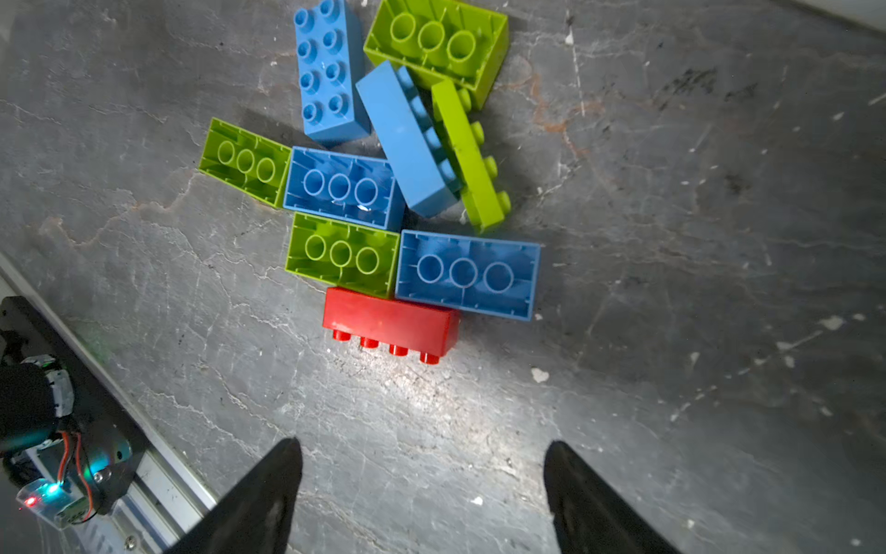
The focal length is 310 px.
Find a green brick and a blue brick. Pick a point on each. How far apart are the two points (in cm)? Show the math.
Green brick: pixel (487, 204), depth ≈ 13.2 cm
Blue brick: pixel (469, 273), depth ≈ 14.9 cm
Difference across the image ≈ 2.8 cm
Depth difference = 14.9 - 13.2 = 1.7 cm
Total distance = √(difference across the image² + depth difference²) = √(2.8² + 1.7²) = 3.3 cm
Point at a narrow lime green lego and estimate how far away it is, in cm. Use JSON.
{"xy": [244, 160], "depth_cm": 18.6}
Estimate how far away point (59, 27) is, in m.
0.267
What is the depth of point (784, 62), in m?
0.126
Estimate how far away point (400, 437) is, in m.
0.177
